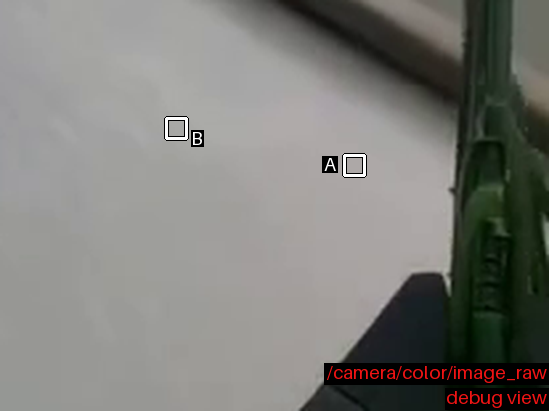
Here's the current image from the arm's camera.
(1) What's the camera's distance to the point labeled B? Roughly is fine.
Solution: 402mm
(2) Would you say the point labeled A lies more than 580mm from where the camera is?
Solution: Nope
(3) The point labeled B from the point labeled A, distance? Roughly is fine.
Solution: 83mm
